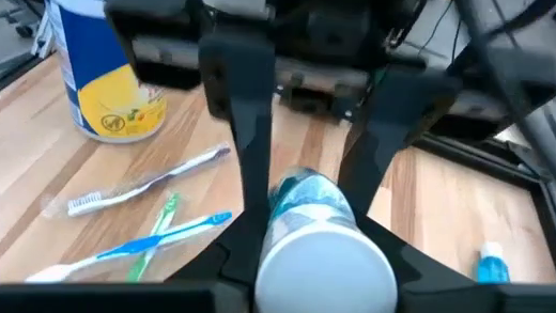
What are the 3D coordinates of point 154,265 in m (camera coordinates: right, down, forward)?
(-0.116, 0.102, 0.320)

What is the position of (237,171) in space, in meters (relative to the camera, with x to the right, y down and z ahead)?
(-0.049, 0.018, 0.418)

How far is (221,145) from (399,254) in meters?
0.372

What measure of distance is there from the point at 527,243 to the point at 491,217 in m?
0.052

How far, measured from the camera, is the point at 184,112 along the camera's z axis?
0.459 meters

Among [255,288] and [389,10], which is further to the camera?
[389,10]

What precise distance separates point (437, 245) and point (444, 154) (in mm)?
168

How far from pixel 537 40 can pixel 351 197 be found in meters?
4.303

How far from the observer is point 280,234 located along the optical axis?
6.1 cm

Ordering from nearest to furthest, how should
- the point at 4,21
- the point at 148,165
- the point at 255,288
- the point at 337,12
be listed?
the point at 255,288 < the point at 337,12 < the point at 148,165 < the point at 4,21

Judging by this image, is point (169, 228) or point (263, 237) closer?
point (263, 237)

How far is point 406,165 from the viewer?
1.666 ft

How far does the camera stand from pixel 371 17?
0.144 m

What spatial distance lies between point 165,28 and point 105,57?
0.202 metres

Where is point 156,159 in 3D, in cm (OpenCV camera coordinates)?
(-14.1, 0.4, 39.8)

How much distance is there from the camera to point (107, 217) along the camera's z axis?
338 millimetres

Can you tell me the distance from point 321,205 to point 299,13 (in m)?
0.096

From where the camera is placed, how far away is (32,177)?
1.123ft

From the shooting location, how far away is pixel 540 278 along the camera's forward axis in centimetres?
43.7

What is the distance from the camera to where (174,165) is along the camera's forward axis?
399 millimetres

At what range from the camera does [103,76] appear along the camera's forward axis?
322mm

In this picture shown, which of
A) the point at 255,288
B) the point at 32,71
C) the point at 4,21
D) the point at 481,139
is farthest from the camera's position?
the point at 4,21

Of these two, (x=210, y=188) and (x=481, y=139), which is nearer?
(x=481, y=139)
